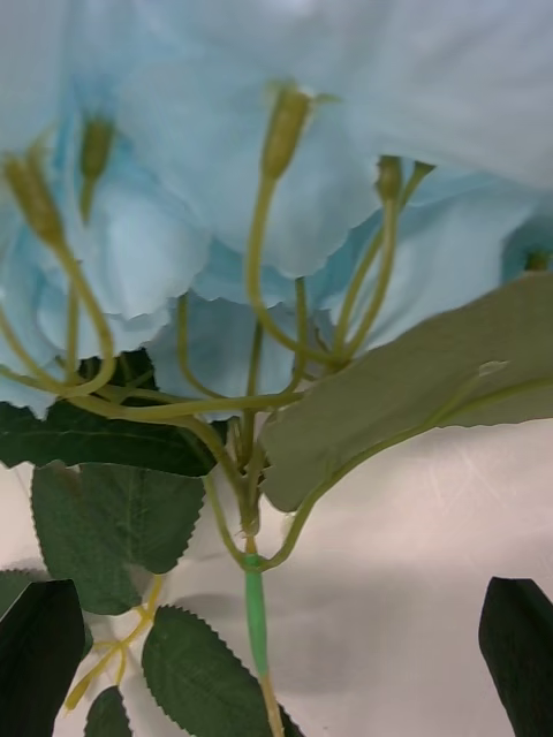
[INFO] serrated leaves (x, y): (115, 524)
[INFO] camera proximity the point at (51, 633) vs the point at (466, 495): point at (51, 633)
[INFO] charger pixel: No charger in this image.
